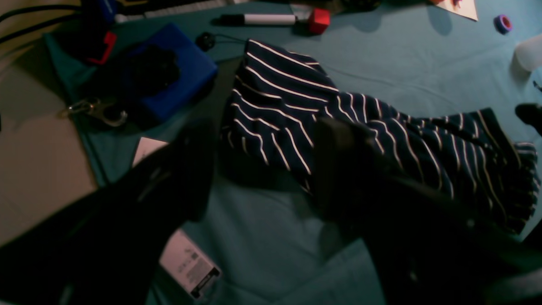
### Where in the image can you see the blue box?
<194, 68>

### Locate a red cube and estimate the distance from the camera (inches).
<320, 21>, 17.5 in

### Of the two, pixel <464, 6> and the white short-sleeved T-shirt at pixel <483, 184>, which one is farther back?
There isn't a white short-sleeved T-shirt in this view.

### What's the z-distance of the marker from the camera?
Around 17.0 in

### i need the depth for pixel <105, 62>
Around 13.9 in

